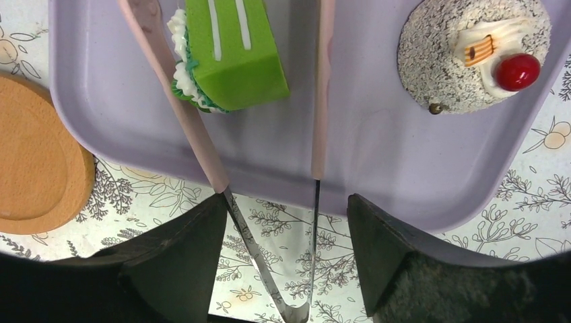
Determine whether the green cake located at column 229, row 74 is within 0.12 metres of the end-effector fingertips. yes
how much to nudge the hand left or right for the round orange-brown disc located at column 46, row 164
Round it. 0.13 metres left
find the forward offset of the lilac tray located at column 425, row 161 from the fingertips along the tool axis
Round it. 0.02 metres
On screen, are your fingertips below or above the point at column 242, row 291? above
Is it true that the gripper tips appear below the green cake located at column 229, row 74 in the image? yes
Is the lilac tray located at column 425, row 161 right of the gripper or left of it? right
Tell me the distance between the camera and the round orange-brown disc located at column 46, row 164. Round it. 0.15 metres
